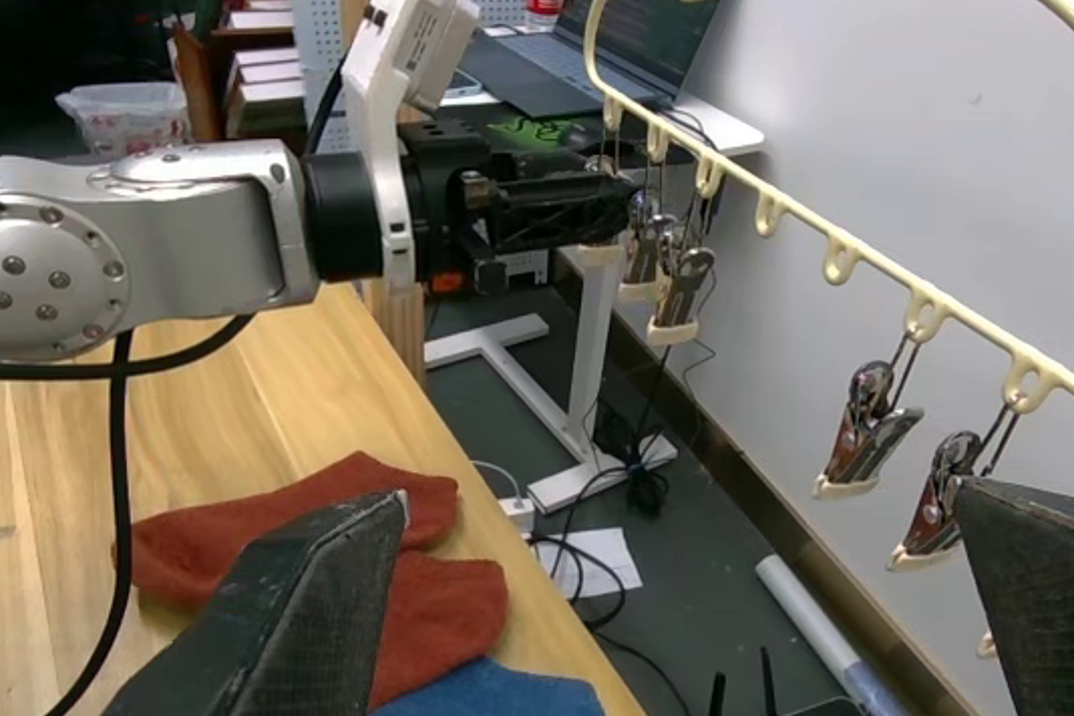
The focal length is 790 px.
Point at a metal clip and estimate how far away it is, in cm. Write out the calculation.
Pixel: (875, 427)
Edge pixels: (845, 412), (906, 432)
Span in pixels = sqrt((906 - 845)^2 + (432 - 412)^2) = 64 px
Real span: about 2.6 cm
Depth = focal length * real span / span in pixels = 790 * 2.6 / 64 = 32.1 cm
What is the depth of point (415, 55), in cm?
29.8
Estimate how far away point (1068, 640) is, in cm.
7.9
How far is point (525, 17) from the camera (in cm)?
138.5
